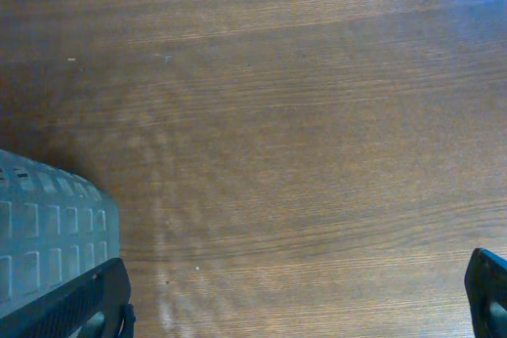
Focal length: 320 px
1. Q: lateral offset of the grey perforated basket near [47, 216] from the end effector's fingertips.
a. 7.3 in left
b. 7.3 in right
a.
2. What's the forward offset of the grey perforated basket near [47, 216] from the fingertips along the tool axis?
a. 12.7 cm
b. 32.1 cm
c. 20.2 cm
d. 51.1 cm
a.
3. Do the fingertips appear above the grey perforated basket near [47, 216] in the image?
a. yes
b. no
b.
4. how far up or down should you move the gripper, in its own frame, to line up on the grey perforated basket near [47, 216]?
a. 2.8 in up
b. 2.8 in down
b.
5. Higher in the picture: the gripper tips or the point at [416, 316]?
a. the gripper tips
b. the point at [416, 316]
a.
